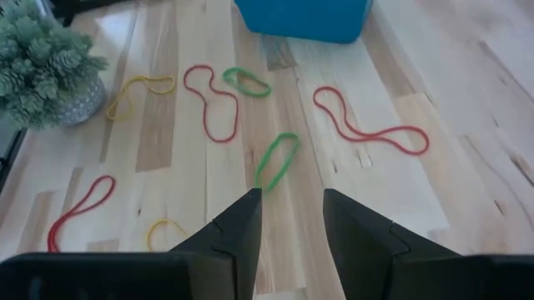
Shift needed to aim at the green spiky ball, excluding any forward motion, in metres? 0.254 left; 0.036 up
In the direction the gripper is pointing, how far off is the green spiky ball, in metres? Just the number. 0.204
